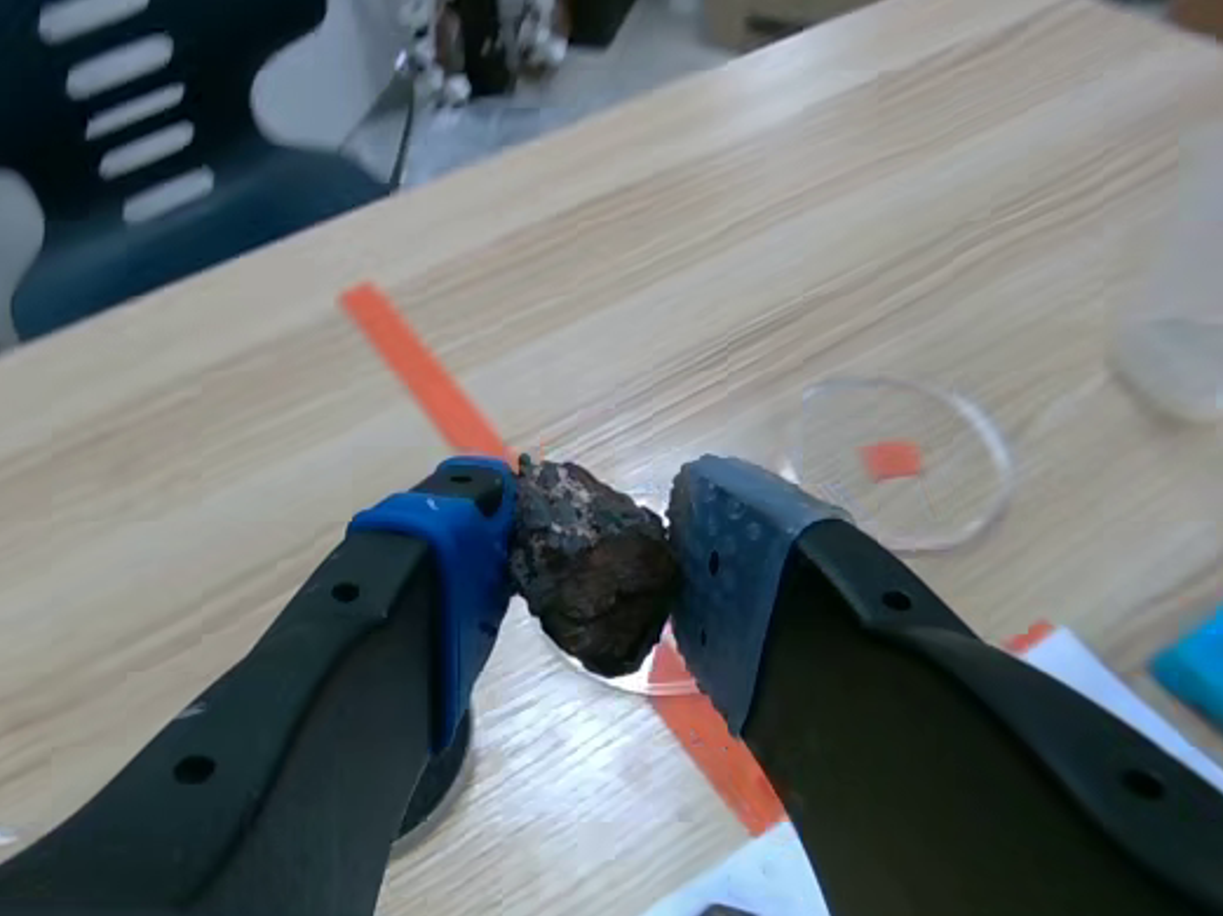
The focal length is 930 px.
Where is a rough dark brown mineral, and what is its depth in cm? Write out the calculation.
Pixel: (592, 567)
Edge pixels: (514, 523), (665, 618)
Apparent span = √((665 − 514)² + (618 − 523)²) = 178 px
Real span ≈ 2.7 cm
Depth = focal length × real span ÷ apparent span = 930 × 2.7 ÷ 178 = 14.1 cm
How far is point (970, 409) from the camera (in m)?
0.393
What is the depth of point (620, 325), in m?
0.445
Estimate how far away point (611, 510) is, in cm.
13.8
